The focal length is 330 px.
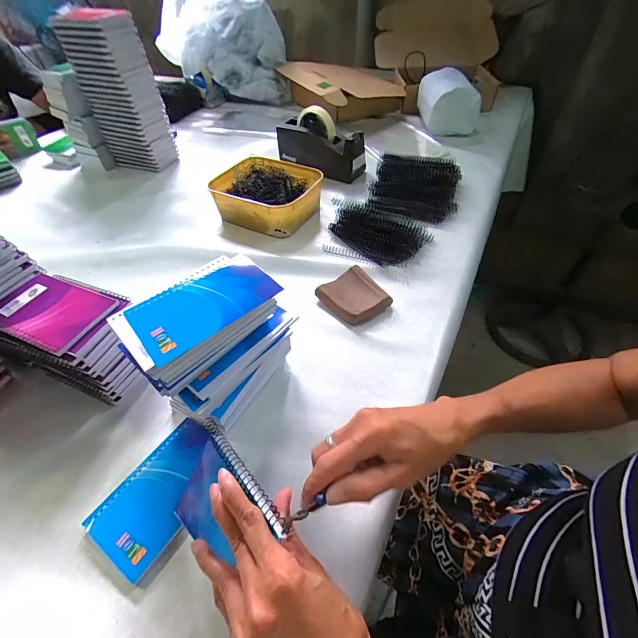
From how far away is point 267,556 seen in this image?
8.35 inches

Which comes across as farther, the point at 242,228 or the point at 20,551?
the point at 242,228

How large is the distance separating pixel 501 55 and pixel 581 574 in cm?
137.4

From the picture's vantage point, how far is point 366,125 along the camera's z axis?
1029mm

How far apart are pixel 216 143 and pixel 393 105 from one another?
547 mm

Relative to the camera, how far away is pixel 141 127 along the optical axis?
0.765 metres

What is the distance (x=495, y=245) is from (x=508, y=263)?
4.38 inches

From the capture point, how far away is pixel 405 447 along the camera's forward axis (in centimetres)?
24.3

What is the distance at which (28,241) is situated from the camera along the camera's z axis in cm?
66.5

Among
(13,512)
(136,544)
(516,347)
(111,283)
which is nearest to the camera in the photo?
(136,544)

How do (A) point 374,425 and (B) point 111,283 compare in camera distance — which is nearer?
(A) point 374,425

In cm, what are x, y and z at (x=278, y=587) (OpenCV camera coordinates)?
(-2.4, 15.8, 19.6)

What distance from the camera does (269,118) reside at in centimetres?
106.3

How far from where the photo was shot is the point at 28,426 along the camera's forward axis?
1.313ft

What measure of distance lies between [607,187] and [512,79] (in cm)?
54.0

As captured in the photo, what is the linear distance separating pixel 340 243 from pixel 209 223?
0.284 meters

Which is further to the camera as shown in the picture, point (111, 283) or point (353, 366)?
point (111, 283)

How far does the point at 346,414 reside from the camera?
392 millimetres

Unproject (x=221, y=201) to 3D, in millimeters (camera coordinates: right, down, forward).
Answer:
(-185, -224, 636)

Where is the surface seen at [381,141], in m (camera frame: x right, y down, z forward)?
(0.169, -0.480, 0.902)

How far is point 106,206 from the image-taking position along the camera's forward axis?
73.8 cm

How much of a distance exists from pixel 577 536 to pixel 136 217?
0.828 meters

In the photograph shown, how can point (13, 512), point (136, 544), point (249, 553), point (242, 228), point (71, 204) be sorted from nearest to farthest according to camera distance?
point (249, 553)
point (136, 544)
point (13, 512)
point (242, 228)
point (71, 204)
